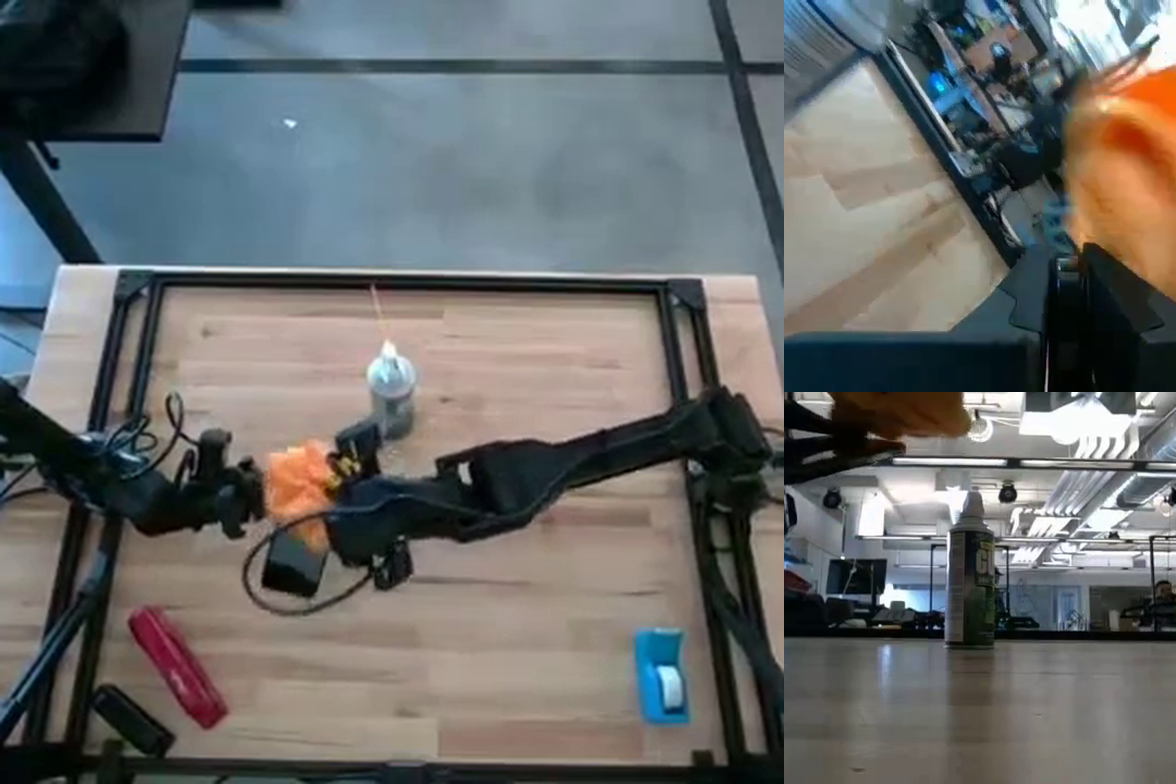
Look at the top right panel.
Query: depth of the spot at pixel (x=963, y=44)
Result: around 229.8 centimetres
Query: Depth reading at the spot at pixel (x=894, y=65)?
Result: around 71.1 centimetres
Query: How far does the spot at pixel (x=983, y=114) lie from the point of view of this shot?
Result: around 227.1 centimetres
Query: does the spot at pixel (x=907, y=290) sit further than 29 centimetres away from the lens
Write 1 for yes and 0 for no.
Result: 1
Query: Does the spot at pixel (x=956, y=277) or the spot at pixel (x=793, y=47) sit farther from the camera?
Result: the spot at pixel (x=956, y=277)
